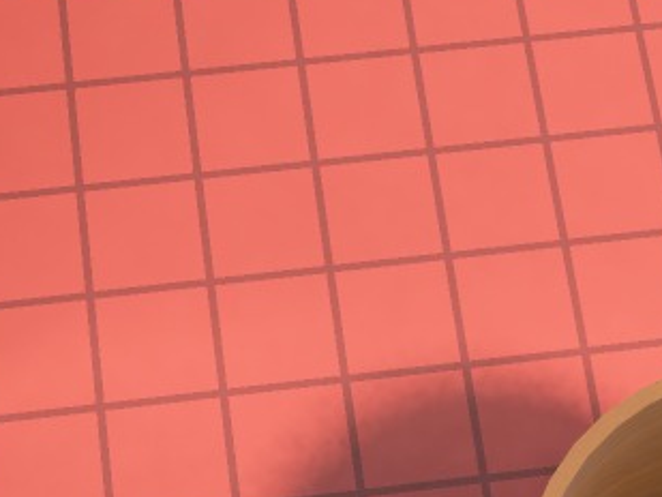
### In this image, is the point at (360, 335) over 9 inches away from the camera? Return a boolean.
true

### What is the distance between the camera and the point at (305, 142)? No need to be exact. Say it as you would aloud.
twenty-one inches

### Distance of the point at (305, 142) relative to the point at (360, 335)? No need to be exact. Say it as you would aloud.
two inches

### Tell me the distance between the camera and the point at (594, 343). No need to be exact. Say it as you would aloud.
twenty inches

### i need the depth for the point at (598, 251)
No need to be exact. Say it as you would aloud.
twenty inches

